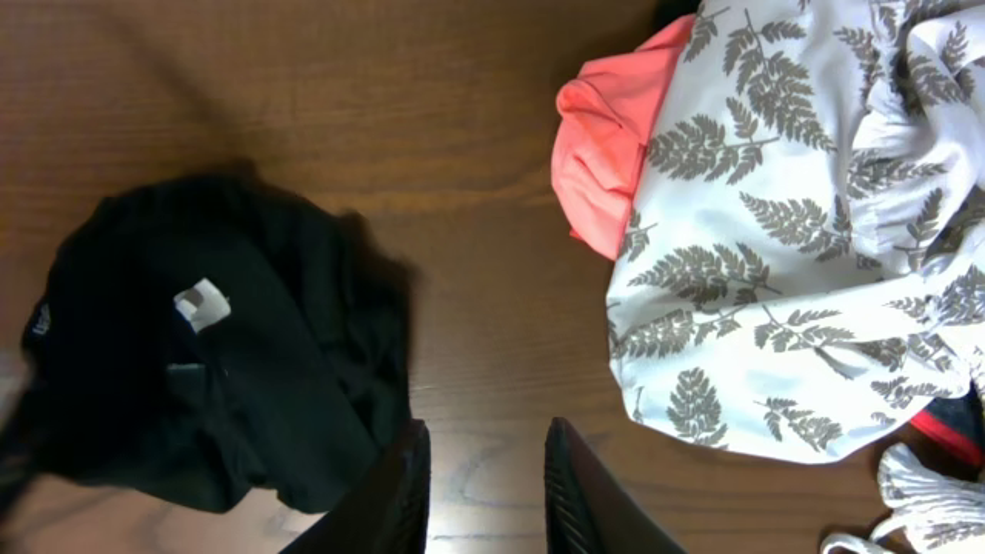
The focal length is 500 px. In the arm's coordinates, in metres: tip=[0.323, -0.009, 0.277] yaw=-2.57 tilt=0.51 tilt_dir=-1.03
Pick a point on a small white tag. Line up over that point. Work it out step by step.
Small white tag: at (203, 308)
Going straight down, the gripper lands at: (482, 351)
Offset right in the image ≈ -0.187 m
Offset up in the image ≈ 0.030 m
Image right, in the arm's axes = (cos(yaw), sin(yaw)) = (cos(-2.57), sin(-2.57)) = (-0.841, -0.541)
Image up, in the arm's axes = (-sin(yaw), cos(yaw)) = (0.541, -0.841)
Move = offset right × image right + offset up × image up = -0.187 × (-0.841, -0.541) + 0.030 × (0.541, -0.841) = (0.173, 0.076) m
New position = tip + move = (0.323, -0.009) + (0.173, 0.076) = (0.496, 0.067) m
Distance to move = √(0.173² + 0.076²) = 0.189 m
Lined up to begin with (within 0.02 m)? 0.189 ≥ 0.02, so no
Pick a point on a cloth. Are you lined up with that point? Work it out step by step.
Cloth: at (610, 100)
Going straight down, the gripper lands at: (482, 351)
Offset right in the image ≈ 0.088 m
Offset up in the image ≈ 0.179 m
Image right, in the arm's axes = (cos(yaw), sin(yaw)) = (cos(-2.57), sin(-2.57)) = (-0.841, -0.541)
Image up, in the arm's axes = (-sin(yaw), cos(yaw)) = (0.541, -0.841)
Move = offset right × image right + offset up × image up = 0.088 × (-0.841, -0.541) + 0.179 × (0.541, -0.841) = (0.023, -0.198) m
New position = tip + move = (0.323, -0.009) + (0.023, -0.198) = (0.346, -0.207) m
Distance to move = √(0.023² + (-0.198)²) = 0.199 m
Lined up (within 0.02 m)? 0.199 ≥ 0.02, so no
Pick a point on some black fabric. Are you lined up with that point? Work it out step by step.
Black fabric: at (179, 414)
Going straight down, the gripper lands at: (482, 351)
Offset right in the image ≈ -0.199 m
Offset up in the image ≈ -0.040 m
Image right, in the arm's axes = (cos(yaw), sin(yaw)) = (cos(-2.57), sin(-2.57)) = (-0.841, -0.541)
Image up, in the arm's axes = (-sin(yaw), cos(yaw)) = (0.541, -0.841)
Move = offset right × image right + offset up × image up = -0.199 × (-0.841, -0.541) + (-0.040) × (0.541, -0.841) = (0.146, 0.141) m
New position = tip + move = (0.323, -0.009) + (0.146, 0.141) = (0.469, 0.132) m
Distance to move = √(0.146² + 0.141²) = 0.203 m
Lined up (within 0.02 m)? 0.203 ≥ 0.02, so no
